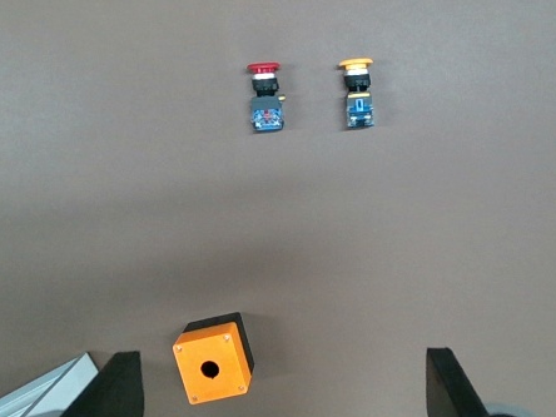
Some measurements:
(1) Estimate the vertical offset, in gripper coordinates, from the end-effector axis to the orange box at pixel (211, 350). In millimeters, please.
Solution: down by 182 mm
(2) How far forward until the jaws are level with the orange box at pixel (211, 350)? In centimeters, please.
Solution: 38.4 cm
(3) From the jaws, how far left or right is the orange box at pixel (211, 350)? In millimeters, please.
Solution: left by 109 mm
